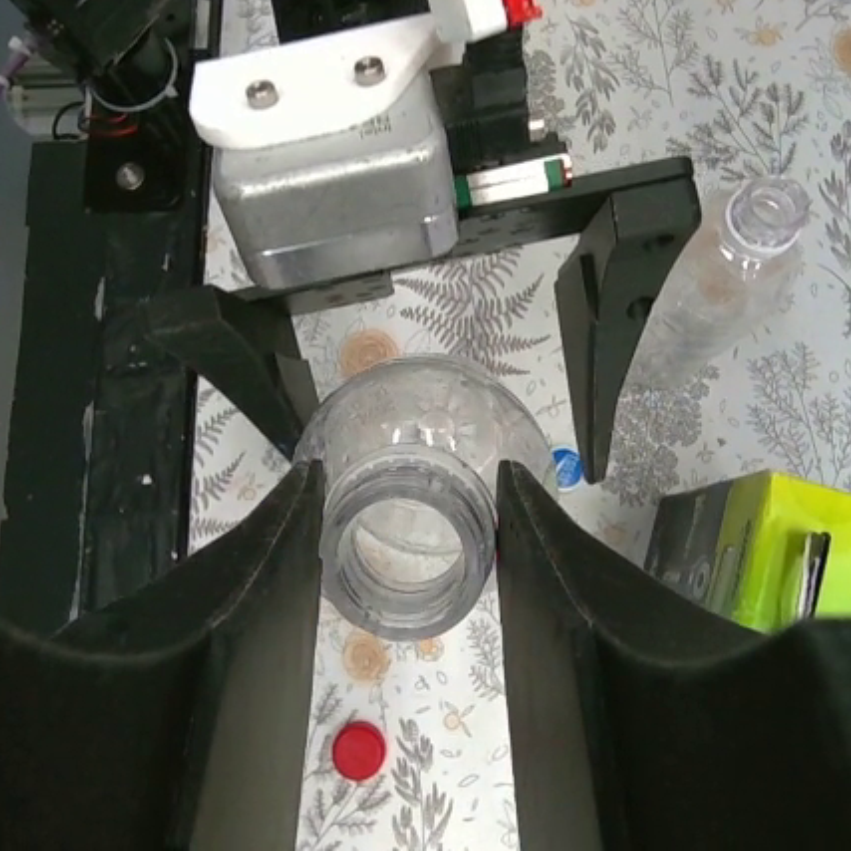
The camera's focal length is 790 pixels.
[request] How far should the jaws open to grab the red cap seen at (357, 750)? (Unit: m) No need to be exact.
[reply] 0.03 m
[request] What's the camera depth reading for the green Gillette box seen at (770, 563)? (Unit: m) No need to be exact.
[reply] 0.31 m
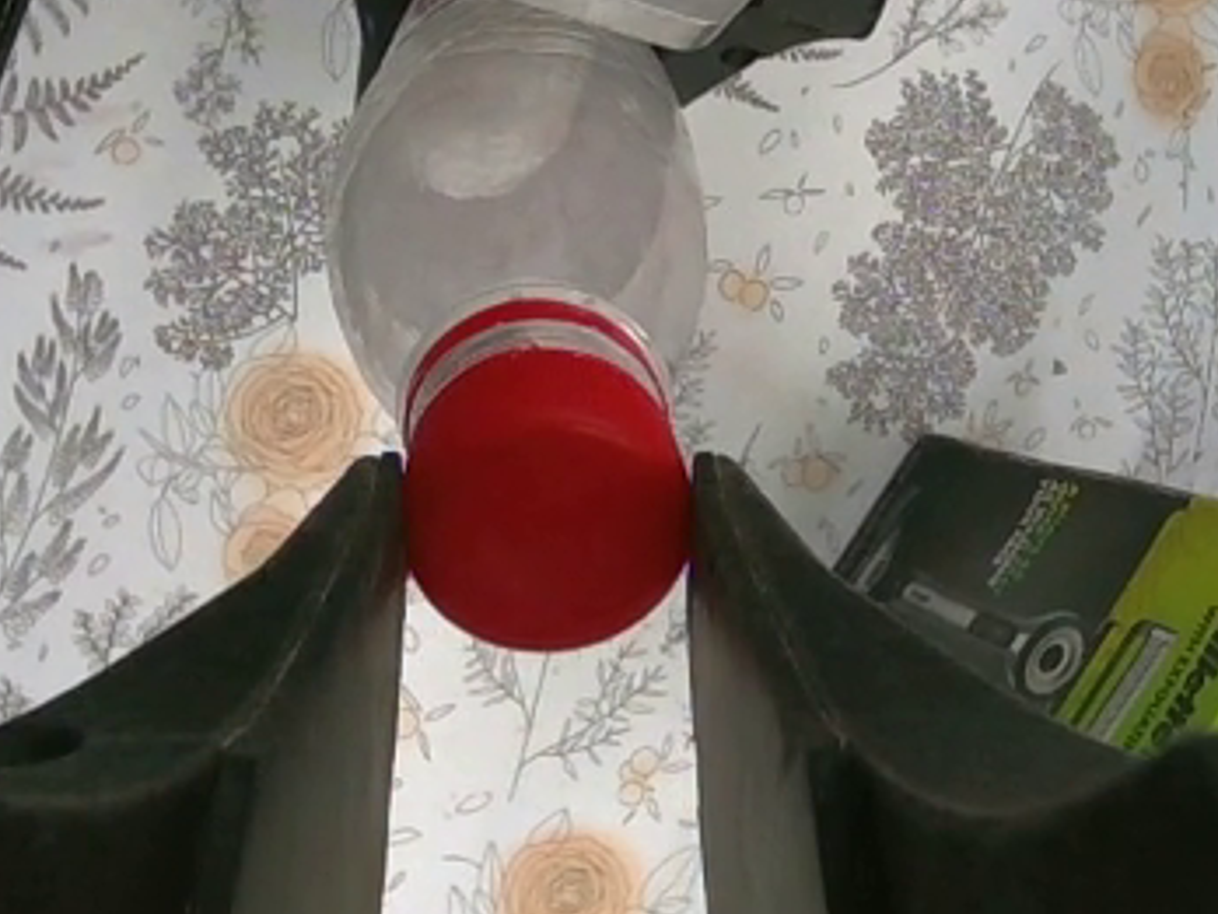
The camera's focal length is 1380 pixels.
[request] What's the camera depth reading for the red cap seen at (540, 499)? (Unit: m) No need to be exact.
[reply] 0.14 m
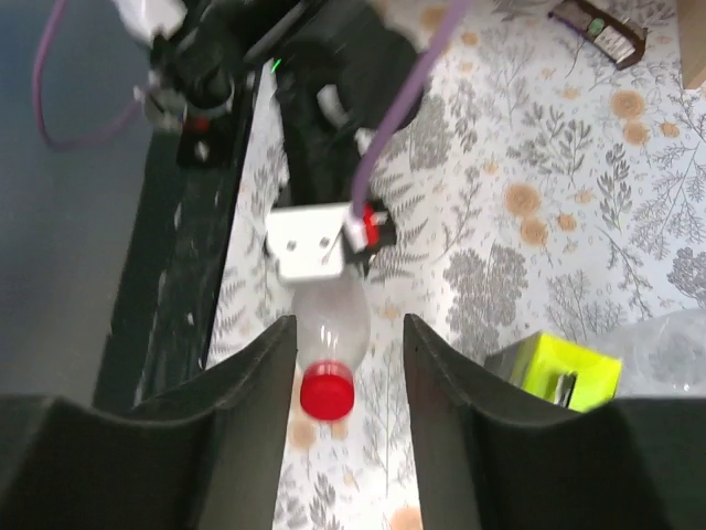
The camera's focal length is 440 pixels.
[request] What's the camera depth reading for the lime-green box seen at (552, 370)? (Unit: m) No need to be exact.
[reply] 0.27 m
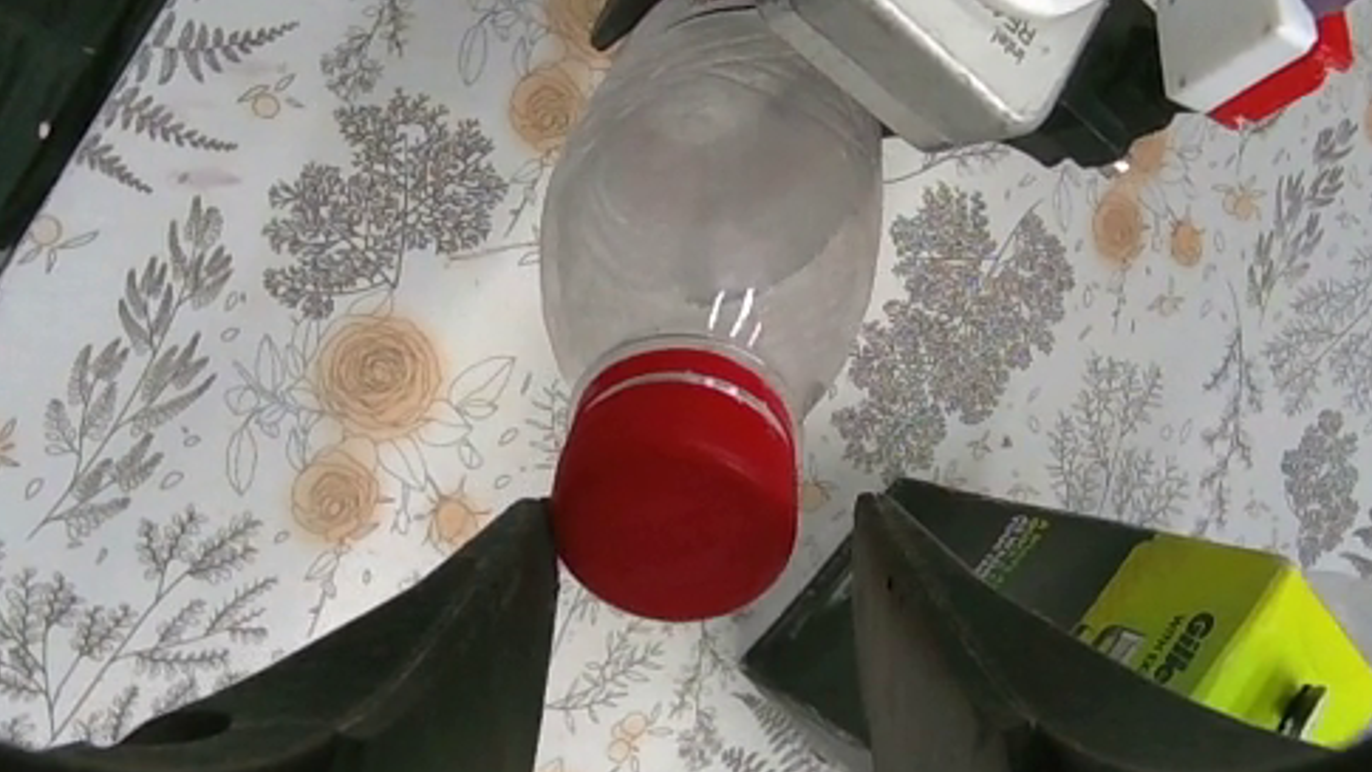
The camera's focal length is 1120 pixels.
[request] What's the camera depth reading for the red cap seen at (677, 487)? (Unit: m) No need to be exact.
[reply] 0.13 m
